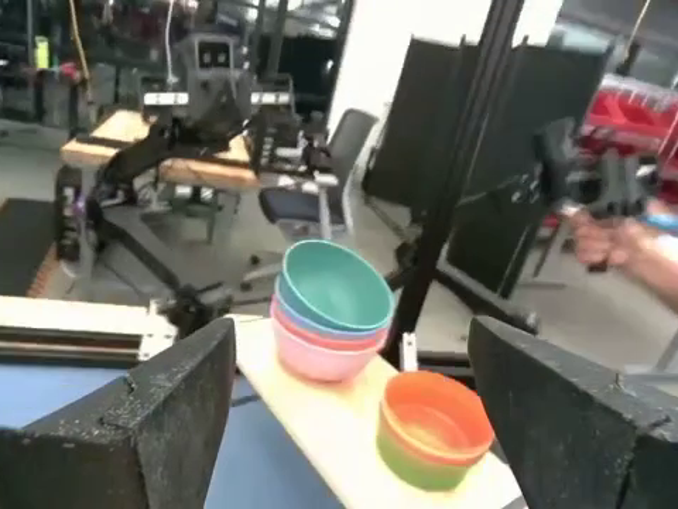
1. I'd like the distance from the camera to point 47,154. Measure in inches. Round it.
162 in
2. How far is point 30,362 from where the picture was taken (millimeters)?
696 mm
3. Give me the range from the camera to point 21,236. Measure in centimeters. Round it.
261 cm
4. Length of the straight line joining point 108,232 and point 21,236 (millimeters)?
2350 mm
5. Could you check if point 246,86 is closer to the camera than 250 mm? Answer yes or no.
no
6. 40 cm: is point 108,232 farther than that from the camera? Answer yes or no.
yes
